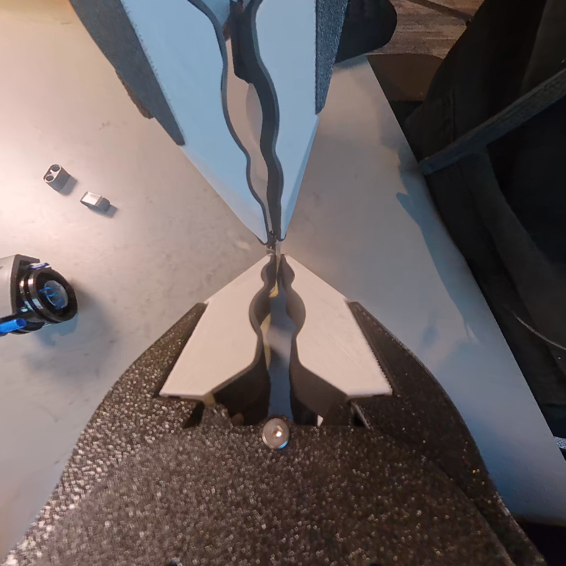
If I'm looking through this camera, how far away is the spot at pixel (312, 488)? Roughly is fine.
Close to 4 cm.
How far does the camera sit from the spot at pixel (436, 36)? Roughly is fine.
It's about 151 cm away.
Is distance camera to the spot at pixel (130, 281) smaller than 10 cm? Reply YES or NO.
NO.
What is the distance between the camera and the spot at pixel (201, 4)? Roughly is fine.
7 cm.
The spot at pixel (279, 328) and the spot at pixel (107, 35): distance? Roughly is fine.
Somewhere around 14 cm.
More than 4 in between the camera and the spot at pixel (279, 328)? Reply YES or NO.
YES.
